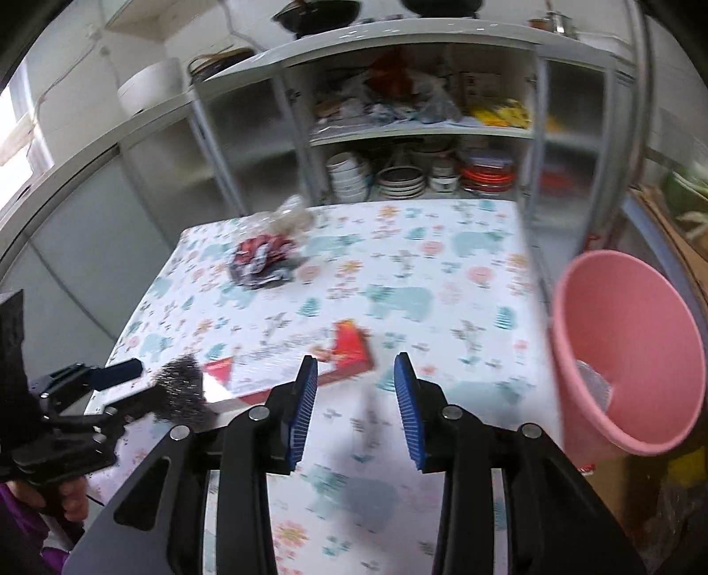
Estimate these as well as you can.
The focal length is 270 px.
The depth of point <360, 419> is 17.9 centimeters.
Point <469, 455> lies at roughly 5.8 centimeters from the camera.
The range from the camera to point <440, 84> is 71.3 centimeters.
